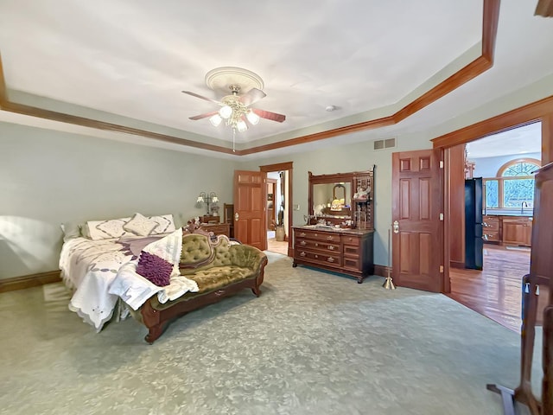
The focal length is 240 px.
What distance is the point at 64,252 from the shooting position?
12.3 feet

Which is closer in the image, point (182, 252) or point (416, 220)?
point (182, 252)

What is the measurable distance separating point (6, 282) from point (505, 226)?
11668mm

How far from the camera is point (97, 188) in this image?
4508 millimetres

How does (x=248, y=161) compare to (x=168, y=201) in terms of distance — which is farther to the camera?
(x=248, y=161)

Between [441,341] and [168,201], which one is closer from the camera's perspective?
[441,341]

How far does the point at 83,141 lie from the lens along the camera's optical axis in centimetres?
436

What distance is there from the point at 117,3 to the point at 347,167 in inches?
166

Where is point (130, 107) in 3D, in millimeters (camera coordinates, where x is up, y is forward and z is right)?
(1592, 3811, -2322)

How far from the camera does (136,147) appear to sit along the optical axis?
4.96m

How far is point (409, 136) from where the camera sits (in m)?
4.16

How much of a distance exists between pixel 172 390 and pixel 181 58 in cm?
301

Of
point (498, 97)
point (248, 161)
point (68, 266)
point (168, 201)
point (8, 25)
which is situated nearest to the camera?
point (8, 25)

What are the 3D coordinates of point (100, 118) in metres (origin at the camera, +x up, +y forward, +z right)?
(1.45, 3.92, -2.89)

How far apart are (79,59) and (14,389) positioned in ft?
9.89

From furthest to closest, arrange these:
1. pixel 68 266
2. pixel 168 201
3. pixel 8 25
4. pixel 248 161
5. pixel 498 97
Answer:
pixel 248 161 > pixel 168 201 > pixel 68 266 > pixel 498 97 > pixel 8 25

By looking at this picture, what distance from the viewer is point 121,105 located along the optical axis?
146 inches

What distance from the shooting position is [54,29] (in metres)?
2.10

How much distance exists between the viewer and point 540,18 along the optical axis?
4.94 feet

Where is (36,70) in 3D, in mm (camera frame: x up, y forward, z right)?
(1579, 2754, -2764)

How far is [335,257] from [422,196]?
1786mm

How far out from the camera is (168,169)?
5.44 metres

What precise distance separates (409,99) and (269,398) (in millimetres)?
3779
